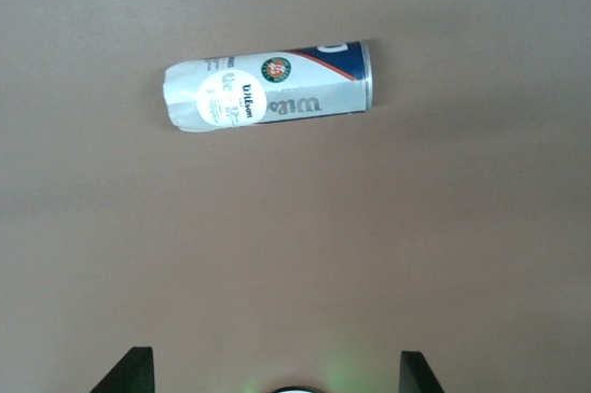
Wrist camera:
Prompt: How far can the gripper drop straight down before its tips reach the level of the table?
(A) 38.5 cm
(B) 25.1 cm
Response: A

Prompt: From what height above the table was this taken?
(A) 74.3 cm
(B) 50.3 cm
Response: B

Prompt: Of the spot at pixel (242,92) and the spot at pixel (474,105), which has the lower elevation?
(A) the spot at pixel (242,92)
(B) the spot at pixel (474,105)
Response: B

